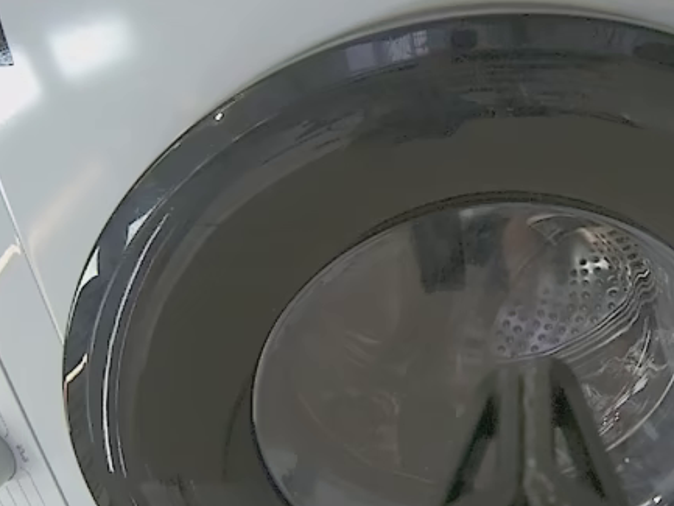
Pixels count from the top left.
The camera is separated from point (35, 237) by 0.432 m.
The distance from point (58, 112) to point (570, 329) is 0.290 m.
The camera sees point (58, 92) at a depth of 0.391 m.
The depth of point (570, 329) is 0.437 m.
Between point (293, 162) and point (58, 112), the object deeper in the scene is point (58, 112).
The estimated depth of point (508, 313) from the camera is 0.436 m.
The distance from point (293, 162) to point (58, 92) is 0.124 m.
